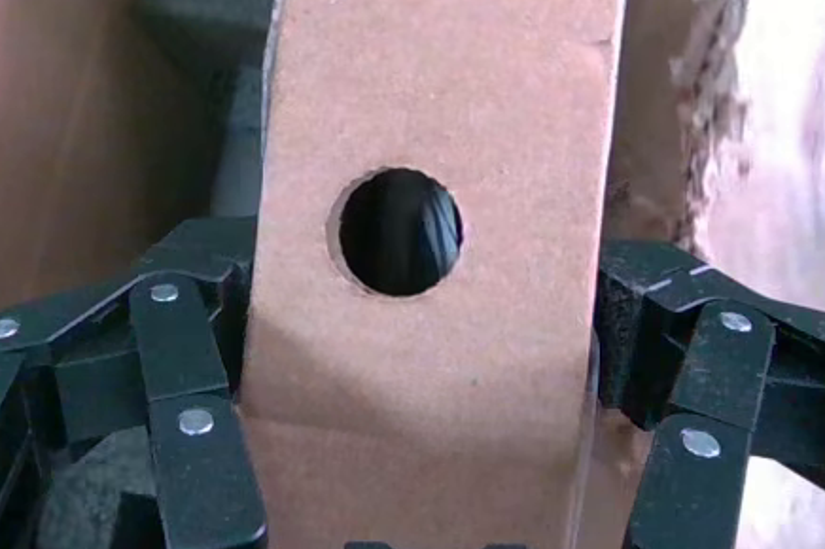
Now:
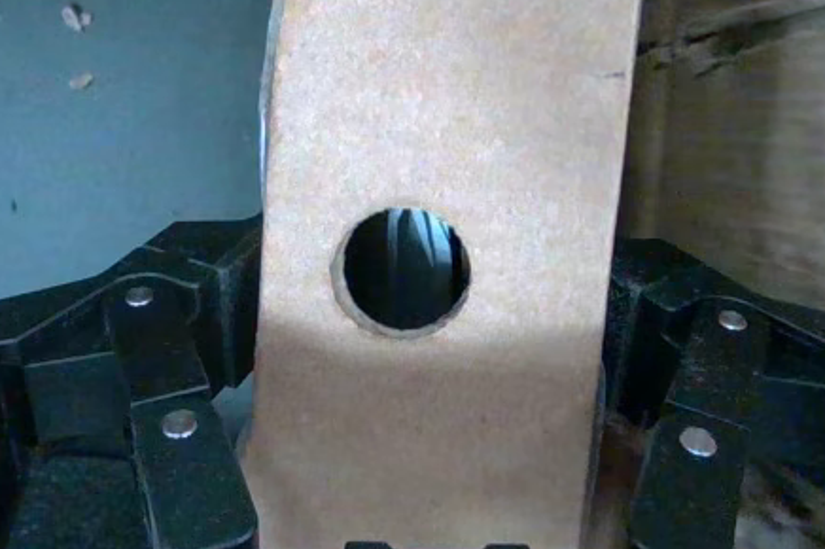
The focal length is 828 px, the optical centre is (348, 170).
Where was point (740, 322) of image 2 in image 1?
on the gripper
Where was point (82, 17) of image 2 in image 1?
hidden
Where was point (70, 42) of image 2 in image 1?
hidden
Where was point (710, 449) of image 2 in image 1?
on the gripper
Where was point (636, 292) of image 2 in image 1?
on the gripper
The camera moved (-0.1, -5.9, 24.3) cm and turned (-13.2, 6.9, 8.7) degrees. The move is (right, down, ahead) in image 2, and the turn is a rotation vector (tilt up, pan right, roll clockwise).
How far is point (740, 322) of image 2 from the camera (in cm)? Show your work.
Same point in image 1: it moves with the camera, so can't triangulate
Depth by eye ≈ 11.1 cm
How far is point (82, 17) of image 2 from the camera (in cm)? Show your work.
Same point in image 1: hidden, so can't triangulate
Depth by eye ≈ 27.4 cm
